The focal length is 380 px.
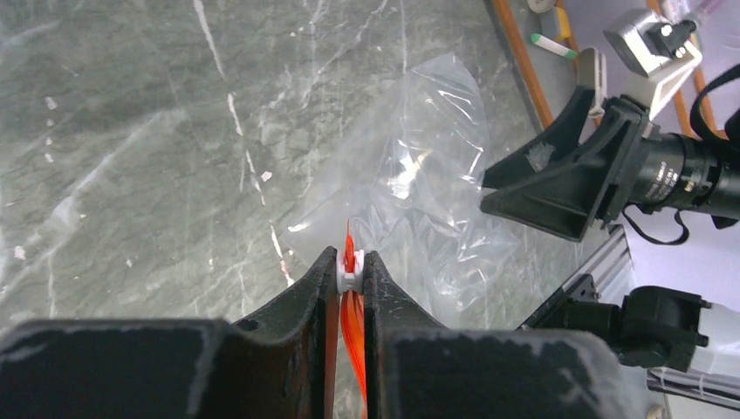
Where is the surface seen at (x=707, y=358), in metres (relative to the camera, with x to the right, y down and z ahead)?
(0.353, 0.153, 0.389)

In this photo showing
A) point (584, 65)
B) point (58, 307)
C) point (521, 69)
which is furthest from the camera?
point (584, 65)

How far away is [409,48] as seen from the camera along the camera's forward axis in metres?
0.391

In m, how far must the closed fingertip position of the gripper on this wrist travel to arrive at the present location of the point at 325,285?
0.047

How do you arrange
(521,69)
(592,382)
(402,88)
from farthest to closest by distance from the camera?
(521,69) → (402,88) → (592,382)

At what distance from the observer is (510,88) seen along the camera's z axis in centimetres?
50.4

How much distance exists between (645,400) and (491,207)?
66.5 centimetres

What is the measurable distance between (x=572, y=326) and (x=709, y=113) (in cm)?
36.9

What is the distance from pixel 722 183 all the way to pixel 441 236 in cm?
22.2

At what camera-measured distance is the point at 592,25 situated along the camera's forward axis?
0.631 m

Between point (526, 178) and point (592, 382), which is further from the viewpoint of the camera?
point (526, 178)

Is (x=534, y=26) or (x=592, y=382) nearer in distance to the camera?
(x=592, y=382)

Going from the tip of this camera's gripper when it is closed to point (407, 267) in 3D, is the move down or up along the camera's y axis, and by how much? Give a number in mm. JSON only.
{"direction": "down", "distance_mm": 36}

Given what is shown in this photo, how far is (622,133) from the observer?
0.249m

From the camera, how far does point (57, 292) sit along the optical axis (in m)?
0.200

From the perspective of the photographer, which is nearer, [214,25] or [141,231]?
[141,231]

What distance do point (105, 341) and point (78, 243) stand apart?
8.78 inches

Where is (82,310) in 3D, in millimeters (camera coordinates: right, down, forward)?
(-159, 55, 206)

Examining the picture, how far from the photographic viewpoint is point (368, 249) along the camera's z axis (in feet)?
1.090

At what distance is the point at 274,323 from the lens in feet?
0.251

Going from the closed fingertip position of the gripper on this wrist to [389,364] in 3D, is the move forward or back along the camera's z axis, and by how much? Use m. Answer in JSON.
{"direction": "back", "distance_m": 0.117}

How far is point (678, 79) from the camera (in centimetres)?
25.5

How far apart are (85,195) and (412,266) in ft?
0.853

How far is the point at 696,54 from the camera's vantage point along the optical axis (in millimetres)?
253

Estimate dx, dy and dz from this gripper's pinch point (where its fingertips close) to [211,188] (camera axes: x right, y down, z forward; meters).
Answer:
(-0.101, -0.034, 0.106)

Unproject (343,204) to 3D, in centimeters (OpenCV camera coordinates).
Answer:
(-2.2, -0.6, 32.0)

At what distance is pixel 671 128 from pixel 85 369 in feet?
2.349
